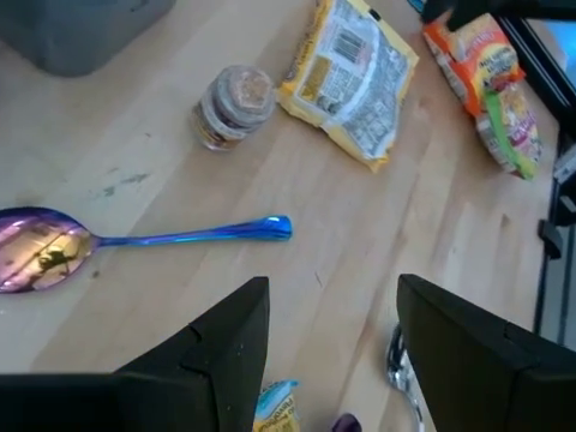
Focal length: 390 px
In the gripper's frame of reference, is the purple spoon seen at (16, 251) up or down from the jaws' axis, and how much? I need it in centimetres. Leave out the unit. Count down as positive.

2.5

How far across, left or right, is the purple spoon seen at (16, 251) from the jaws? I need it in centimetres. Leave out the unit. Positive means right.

-15.0

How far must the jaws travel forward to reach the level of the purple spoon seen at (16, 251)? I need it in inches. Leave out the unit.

3.1

